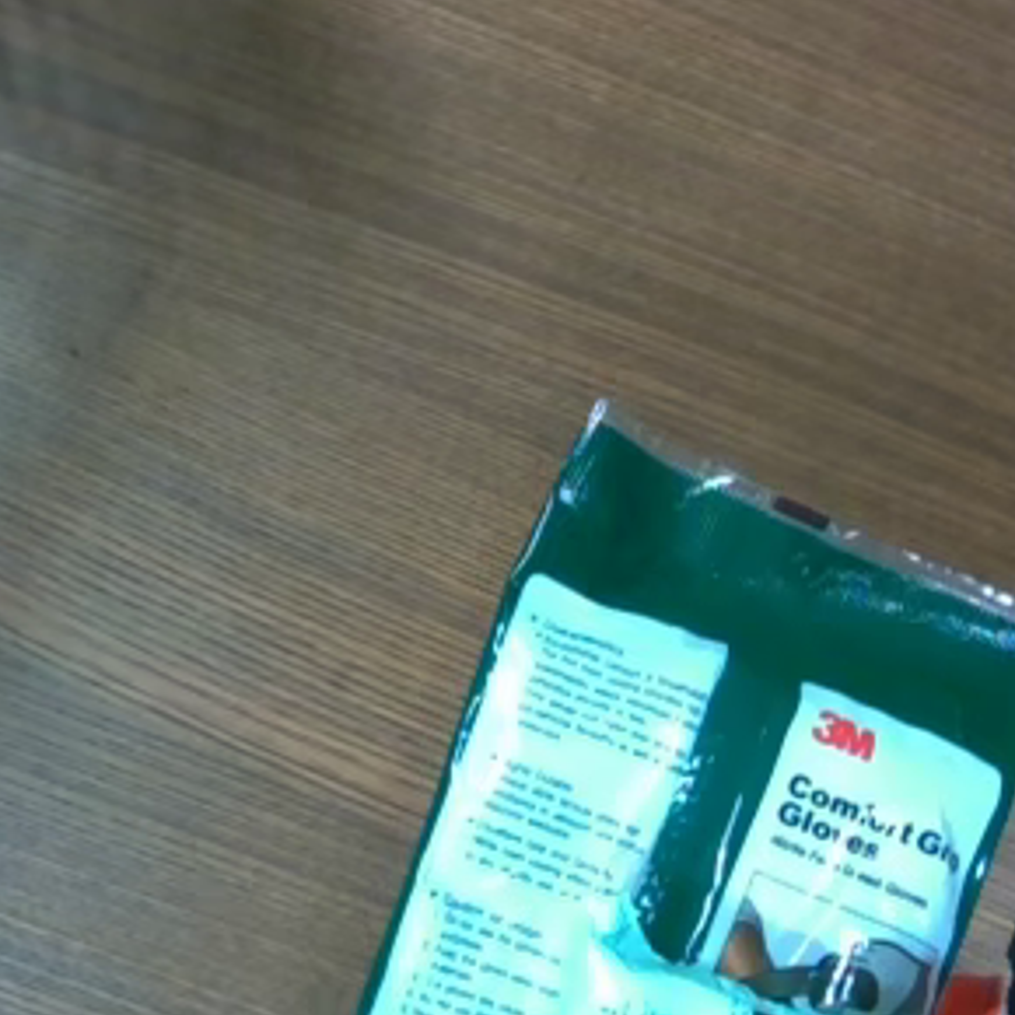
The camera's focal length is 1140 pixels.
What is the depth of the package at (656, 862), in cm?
27.1
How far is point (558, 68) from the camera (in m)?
0.31
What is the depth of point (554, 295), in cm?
30.1
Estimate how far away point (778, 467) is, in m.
0.30
